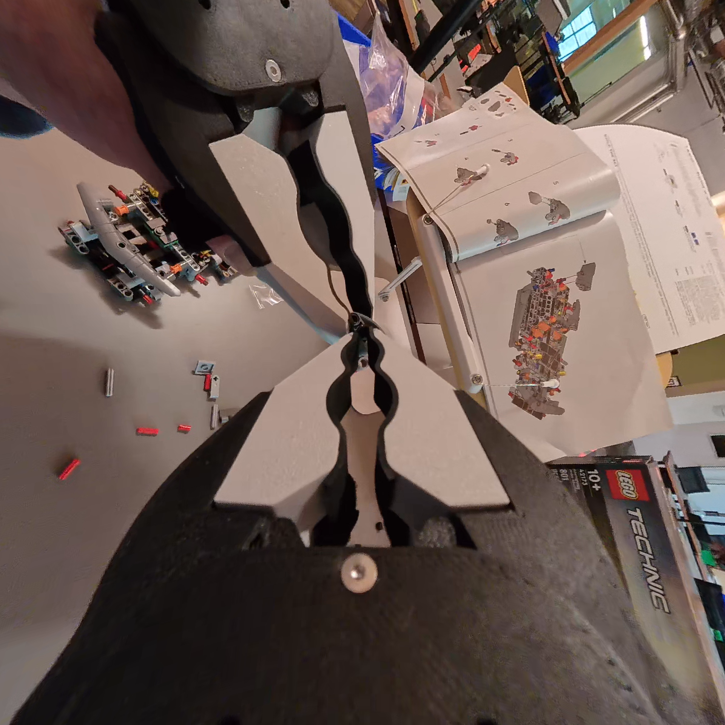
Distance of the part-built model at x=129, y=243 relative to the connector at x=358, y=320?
10.4 inches
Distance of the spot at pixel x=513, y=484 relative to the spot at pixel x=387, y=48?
22.3 inches
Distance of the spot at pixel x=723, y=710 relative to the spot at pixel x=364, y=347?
23.4 inches
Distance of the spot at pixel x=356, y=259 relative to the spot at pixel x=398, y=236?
20.8 inches
